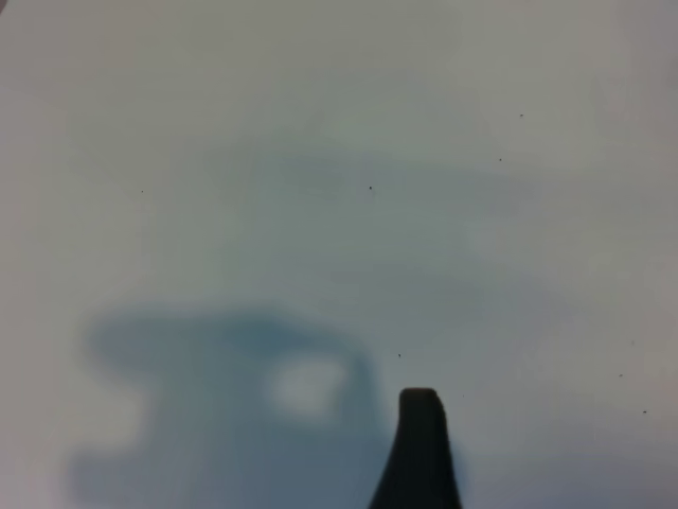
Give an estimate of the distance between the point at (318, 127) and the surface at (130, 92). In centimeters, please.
11.4

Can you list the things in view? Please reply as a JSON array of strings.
["pale, plain surface", "small dark specks", "bluish shadow", "black tapered gripper finger"]

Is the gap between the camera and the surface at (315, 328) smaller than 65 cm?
Yes

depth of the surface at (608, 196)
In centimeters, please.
31.4

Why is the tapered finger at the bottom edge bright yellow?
It isn't yellow; it's black.

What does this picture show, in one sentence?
A pale, mostly bare surface with a few dark specks is seen up close, with a soft bluish shadow across the lower left and a black tapered finger poking in from the bottom.

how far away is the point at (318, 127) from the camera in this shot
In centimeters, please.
32.3

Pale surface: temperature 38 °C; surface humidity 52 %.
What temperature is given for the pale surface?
The pale surface's temperature is given as 38 °C.

